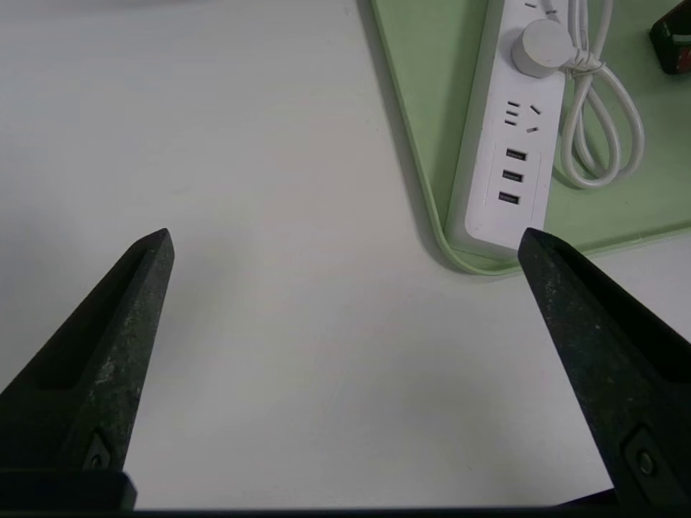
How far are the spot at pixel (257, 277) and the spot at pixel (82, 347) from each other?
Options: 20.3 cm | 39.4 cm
20.3 cm

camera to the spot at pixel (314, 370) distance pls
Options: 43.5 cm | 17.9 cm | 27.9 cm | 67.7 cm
27.9 cm

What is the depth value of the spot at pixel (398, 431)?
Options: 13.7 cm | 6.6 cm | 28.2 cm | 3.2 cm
28.2 cm

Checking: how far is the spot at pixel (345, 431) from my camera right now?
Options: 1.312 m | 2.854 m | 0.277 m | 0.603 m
0.277 m

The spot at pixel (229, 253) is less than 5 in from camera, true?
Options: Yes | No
No

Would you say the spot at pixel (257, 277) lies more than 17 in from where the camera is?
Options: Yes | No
No

